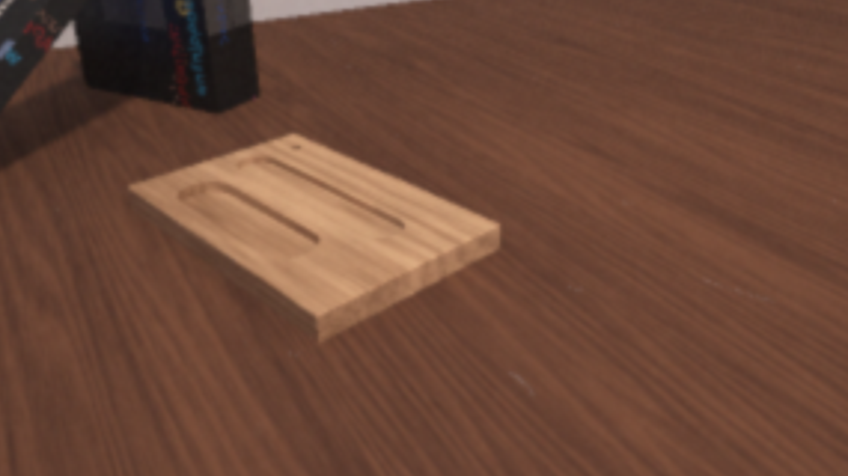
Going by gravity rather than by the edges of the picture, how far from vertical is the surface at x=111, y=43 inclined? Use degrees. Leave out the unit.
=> 0
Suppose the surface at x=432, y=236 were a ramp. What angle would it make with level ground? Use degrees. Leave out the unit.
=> 1
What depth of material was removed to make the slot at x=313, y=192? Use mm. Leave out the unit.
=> 4
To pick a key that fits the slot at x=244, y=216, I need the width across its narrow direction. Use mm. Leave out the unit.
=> 25
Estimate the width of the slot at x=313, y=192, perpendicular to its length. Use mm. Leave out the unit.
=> 20
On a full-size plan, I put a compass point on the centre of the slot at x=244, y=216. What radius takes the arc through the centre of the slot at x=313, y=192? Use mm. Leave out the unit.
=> 34
